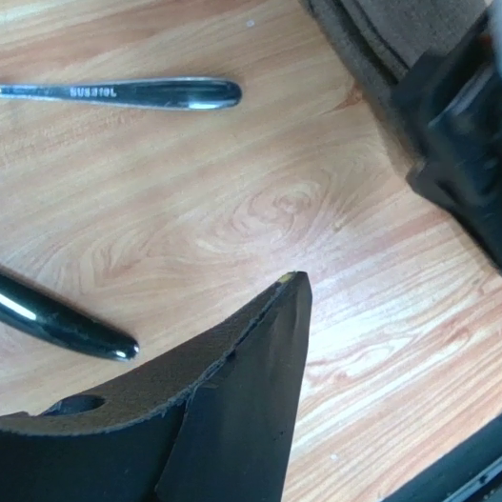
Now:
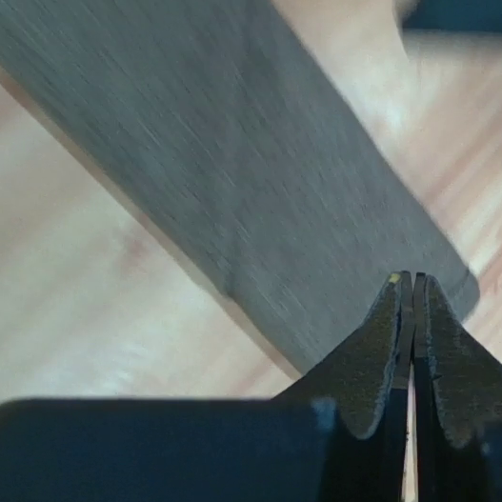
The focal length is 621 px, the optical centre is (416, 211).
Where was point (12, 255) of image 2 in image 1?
[280, 67]
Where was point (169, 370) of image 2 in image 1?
[344, 198]
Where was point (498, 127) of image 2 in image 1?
out of view
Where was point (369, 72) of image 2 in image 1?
out of view
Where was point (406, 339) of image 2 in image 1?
on the gripper
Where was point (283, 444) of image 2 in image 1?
on the gripper
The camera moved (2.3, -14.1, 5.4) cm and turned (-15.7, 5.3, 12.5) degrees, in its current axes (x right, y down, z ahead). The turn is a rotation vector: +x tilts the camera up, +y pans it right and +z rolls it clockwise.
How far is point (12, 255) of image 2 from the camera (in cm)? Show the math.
In image 1: (280, 67)
Lens distortion: small
Corrected for the turn = (280, 67) rotated by (15.7, -5.3, -12.5) degrees = (148, -90)
Shift in y = -90 - 255 = -345 px
Pixels from centre = -90 - 211 = -301 px
Depth = (focal length * move down - pixels from centre * move ahead) / shift = (621 * (-14.1) - (-301) * 5.4) / (-345) = (-8756.1 - (-1625.4)) / (-345) = -7130.7 / (-345) = 20.7 cm
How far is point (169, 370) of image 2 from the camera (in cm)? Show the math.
In image 1: (344, 198)
Lens distortion: small
Corrected for the turn = (344, 198) rotated by (15.7, -5.3, -12.5) degrees = (260, 46)
Shift in y = 46 - 370 = -324 px
Pixels from centre = 46 - 211 = -165 px
Depth = (focal length * move down - pixels from centre * move ahead) / shift = (621 * (-14.1) - (-165) * 5.4) / (-324) = (-8756.1 - (-891)) / (-324) = -7865.1 / (-324) = 24.3 cm
